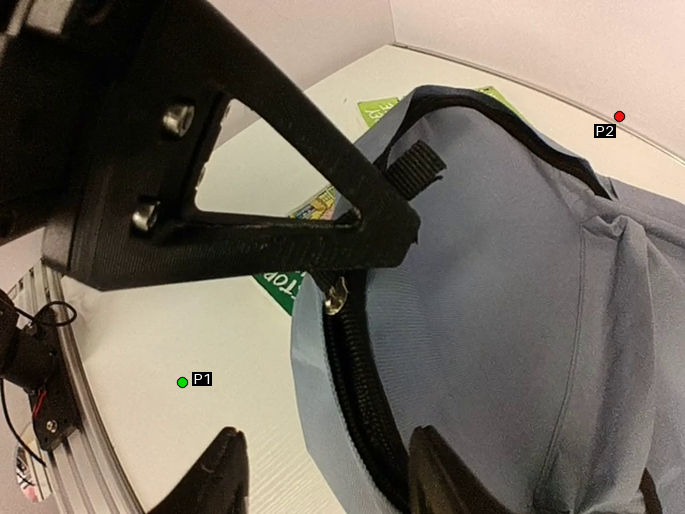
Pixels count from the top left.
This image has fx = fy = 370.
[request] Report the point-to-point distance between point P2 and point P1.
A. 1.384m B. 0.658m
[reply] B
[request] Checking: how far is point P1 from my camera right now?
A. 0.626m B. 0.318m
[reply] B
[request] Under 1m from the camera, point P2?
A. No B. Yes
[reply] B
